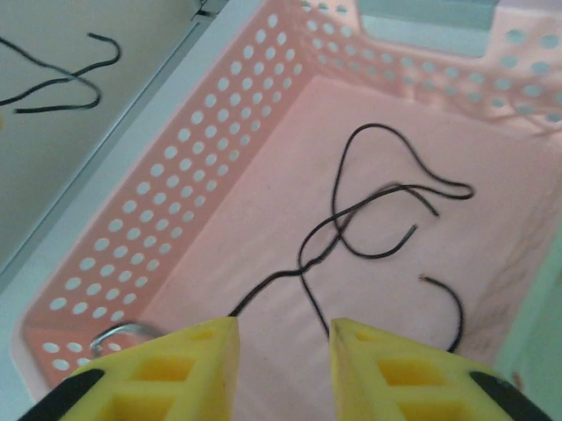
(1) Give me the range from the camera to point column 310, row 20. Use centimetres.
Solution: 24.4 cm or so.
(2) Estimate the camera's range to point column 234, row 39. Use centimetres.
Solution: That's 23.5 cm.
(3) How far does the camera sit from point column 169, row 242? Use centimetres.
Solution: Approximately 25.9 cm.
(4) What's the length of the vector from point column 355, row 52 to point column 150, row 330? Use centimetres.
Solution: Estimated: 25.2 cm.
